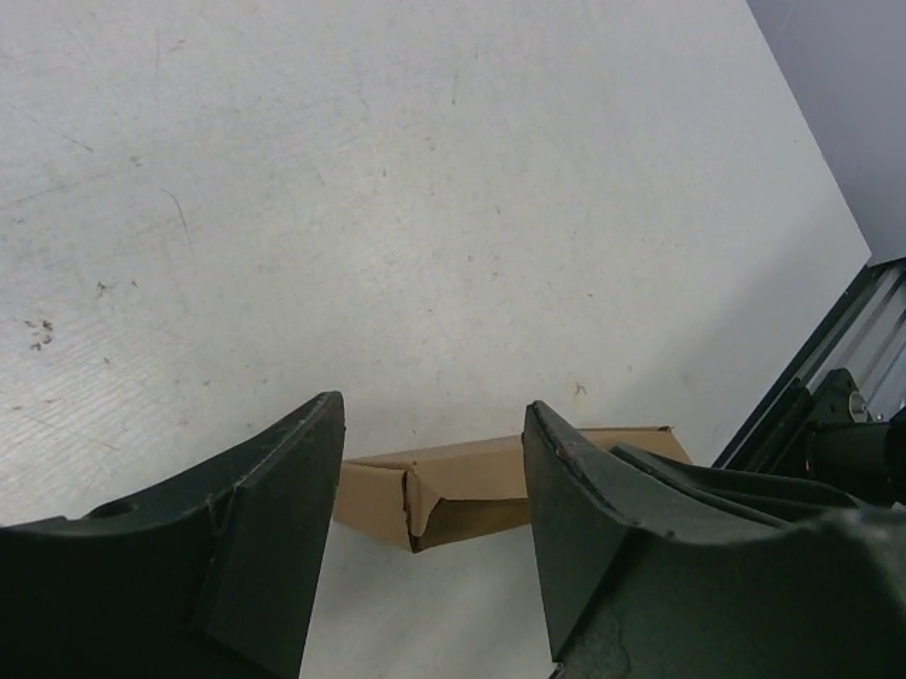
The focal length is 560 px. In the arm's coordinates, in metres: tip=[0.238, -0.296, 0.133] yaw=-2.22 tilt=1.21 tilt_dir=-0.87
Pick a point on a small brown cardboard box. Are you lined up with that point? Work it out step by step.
Small brown cardboard box: at (416, 501)
Where the gripper would land if lowered straight down: (310, 442)
Error right in the image ≈ 0.013 m
Error up in the image ≈ -0.023 m
Image right, in the arm's axes = (cos(yaw), sin(yaw)) = (cos(-2.22), sin(-2.22)) = (-0.605, -0.797)
Image up, in the arm's axes = (-sin(yaw), cos(yaw)) = (0.797, -0.605)
Move = error right × image right + error up × image up = 0.013 × (-0.605, -0.797) + (-0.023) × (0.797, -0.605) = (-0.026, 0.004) m
Target = tip + move = (0.238, -0.296) + (-0.026, 0.004) = (0.212, -0.292) m
Distance to move = √((-0.026)² + 0.004²) = 0.026 m
Lined up (within 0.02 m)? 0.026 ≥ 0.02, so no
